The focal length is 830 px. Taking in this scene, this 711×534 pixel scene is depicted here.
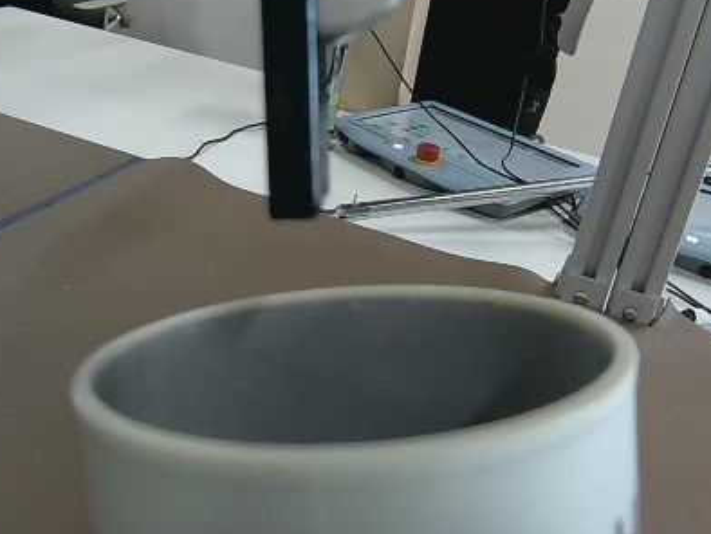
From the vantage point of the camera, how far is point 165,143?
104.3 centimetres

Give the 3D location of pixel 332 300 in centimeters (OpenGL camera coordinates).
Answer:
(-0.5, -0.7, -16.8)

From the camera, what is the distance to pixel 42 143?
71.4 centimetres

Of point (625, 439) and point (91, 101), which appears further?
point (91, 101)

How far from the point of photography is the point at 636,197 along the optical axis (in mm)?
549

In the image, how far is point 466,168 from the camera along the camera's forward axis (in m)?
1.03

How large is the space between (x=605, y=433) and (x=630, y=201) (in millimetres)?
461

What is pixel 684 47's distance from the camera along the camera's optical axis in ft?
1.65

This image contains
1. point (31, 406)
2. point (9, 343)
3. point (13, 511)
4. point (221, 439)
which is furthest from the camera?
point (9, 343)

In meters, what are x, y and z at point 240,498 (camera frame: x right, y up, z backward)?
(-0.013, -0.026, -0.097)

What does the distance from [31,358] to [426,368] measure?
0.34m

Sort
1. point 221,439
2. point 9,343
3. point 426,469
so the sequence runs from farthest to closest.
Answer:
point 9,343 → point 221,439 → point 426,469

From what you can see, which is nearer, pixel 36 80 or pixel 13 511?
pixel 13 511

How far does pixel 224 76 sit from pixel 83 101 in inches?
11.21

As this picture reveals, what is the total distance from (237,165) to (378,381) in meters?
0.87

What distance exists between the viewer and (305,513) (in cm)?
9.5

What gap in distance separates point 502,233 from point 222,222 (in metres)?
0.42

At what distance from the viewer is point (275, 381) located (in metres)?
0.17

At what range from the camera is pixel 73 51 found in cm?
135.6

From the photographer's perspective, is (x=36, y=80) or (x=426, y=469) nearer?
(x=426, y=469)

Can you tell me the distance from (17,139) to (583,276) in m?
0.49

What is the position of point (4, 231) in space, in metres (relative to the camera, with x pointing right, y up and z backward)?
(-0.245, 0.024, -0.566)

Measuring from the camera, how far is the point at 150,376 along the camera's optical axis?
0.475 feet
